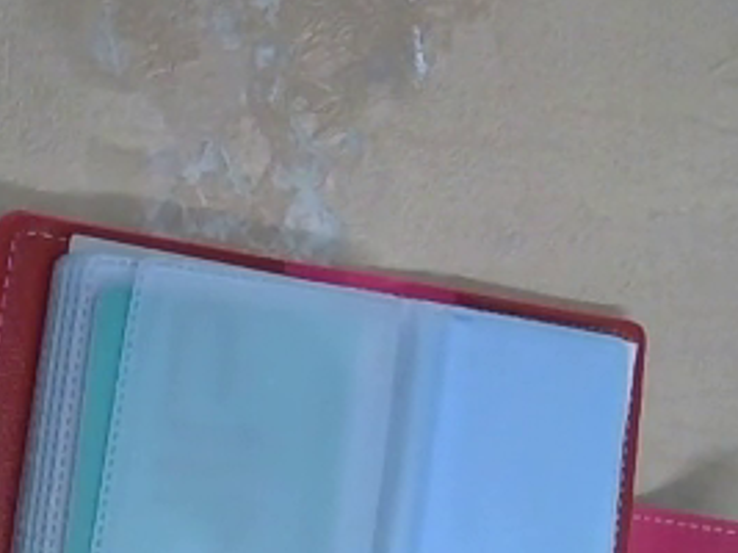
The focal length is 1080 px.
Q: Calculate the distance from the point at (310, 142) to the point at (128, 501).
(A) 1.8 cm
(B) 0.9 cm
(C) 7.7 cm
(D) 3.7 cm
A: C
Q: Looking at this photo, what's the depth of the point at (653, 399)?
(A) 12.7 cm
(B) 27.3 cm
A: B
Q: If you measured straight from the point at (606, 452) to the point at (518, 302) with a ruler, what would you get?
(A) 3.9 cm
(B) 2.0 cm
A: A
